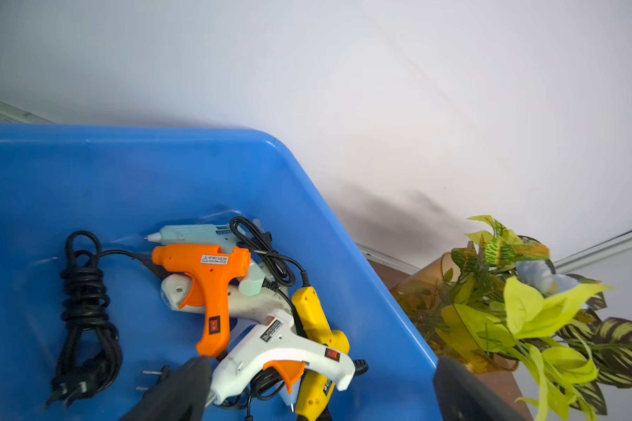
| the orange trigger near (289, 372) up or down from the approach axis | down |
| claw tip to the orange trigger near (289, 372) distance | 14 centimeters |
